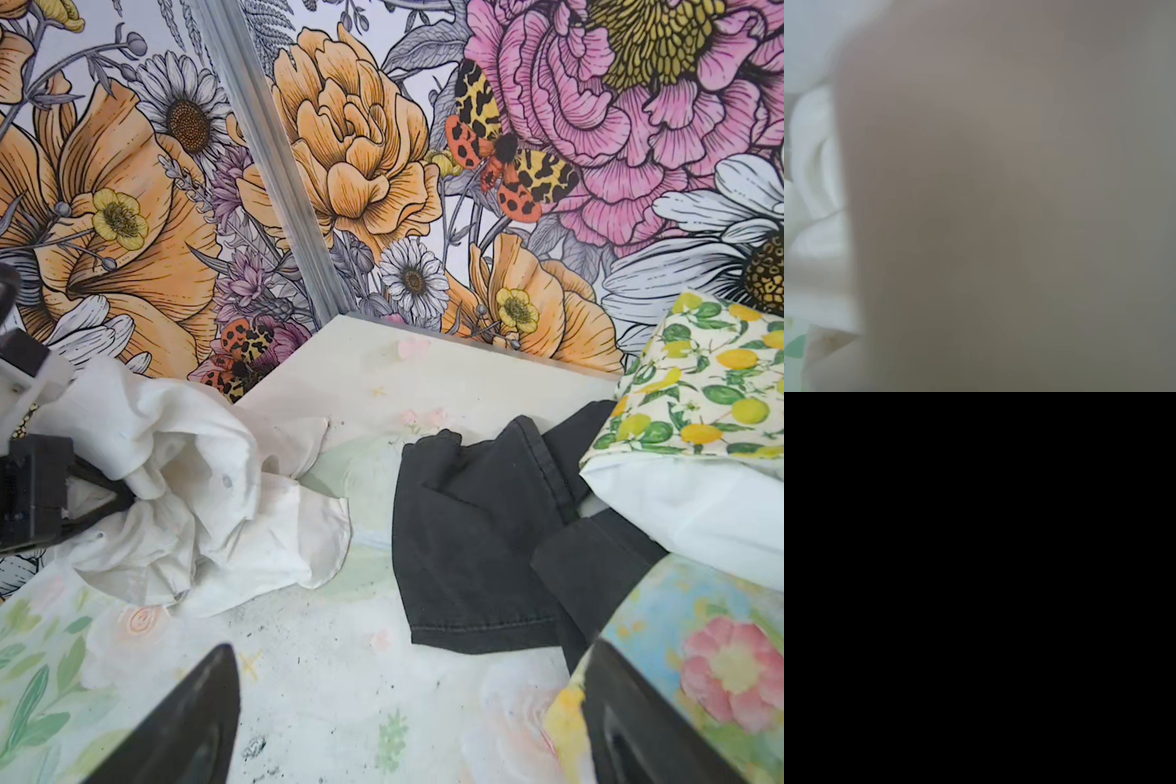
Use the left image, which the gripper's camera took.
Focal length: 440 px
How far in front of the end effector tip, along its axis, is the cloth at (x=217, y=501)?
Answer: ~9.9 in
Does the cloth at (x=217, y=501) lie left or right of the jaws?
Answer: Left
